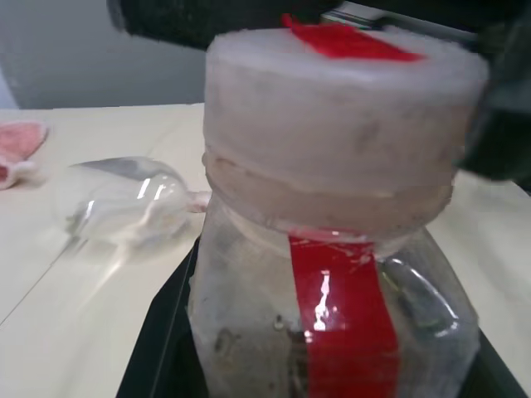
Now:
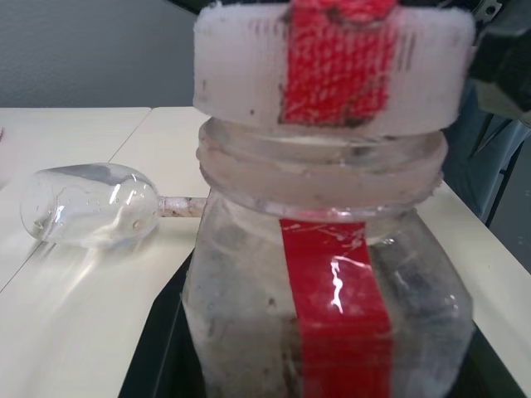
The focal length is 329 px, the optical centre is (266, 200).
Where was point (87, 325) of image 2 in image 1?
[113, 323]
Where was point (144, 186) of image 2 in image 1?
[173, 180]
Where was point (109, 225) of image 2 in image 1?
[137, 222]
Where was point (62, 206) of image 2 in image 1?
[92, 202]
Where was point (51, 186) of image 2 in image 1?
[82, 181]
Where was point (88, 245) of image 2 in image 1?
[117, 242]
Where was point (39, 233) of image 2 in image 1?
[72, 229]
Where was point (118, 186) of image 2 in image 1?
[147, 180]
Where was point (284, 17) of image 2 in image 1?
moved
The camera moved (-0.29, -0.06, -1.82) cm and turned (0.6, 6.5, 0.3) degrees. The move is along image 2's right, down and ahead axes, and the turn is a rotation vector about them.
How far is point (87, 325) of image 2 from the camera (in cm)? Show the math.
Match in image 1: (113, 323)
Lens distortion: small
With the camera's turn undone = (113, 323) rotated by (-0.6, -6.5, -0.3) degrees = (65, 336)
Disparity in x = 65 - 87 = -22 px
Pixels from centre = 65 - 266 = -201 px
Depth = (focal length * move right - pixels from centre * move ahead) / disparity = (329 * (-0.29) - (-201) * (-1.82)) / (-22) = (-95.41 - 365.82) / (-22) = -461.23 / (-22) = 21.0 cm
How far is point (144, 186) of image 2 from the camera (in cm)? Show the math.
Match in image 1: (173, 180)
Lens distortion: small
With the camera's turn undone = (173, 180) rotated by (-0.6, -6.5, -0.3) degrees = (131, 183)
Disparity in x = 131 - 144 = -13 px
Pixels from centre = 131 - 266 = -135 px
Depth = (focal length * move right - pixels from centre * move ahead) / disparity = (329 * (-0.29) - (-135) * (-1.82)) / (-13) = (-95.41 - 245.7) / (-13) = -341.11 / (-13) = 26.2 cm
